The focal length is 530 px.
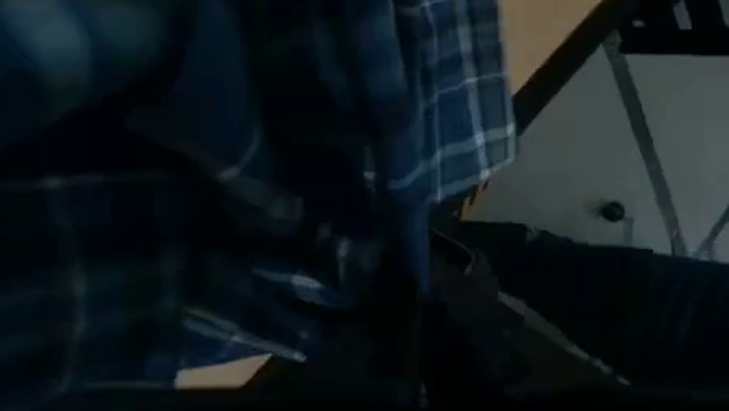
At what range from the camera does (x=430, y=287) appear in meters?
0.085

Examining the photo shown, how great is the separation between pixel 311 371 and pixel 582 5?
0.300 m

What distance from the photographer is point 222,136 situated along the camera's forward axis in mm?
135

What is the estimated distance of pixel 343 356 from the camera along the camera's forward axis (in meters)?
0.063

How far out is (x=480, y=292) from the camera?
82mm

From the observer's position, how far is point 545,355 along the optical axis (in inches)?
2.49

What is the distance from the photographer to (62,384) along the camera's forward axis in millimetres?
134

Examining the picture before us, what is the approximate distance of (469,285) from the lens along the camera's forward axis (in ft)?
0.276

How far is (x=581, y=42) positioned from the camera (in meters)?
0.301

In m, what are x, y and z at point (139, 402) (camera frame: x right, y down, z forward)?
(-0.015, 0.013, 0.036)

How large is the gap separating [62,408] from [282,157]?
108 millimetres

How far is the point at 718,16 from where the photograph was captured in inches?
17.29

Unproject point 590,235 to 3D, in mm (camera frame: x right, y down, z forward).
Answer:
(698, 92, 1604)

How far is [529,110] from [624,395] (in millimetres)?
276

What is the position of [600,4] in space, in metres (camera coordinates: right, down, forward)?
(0.140, -0.119, 0.301)
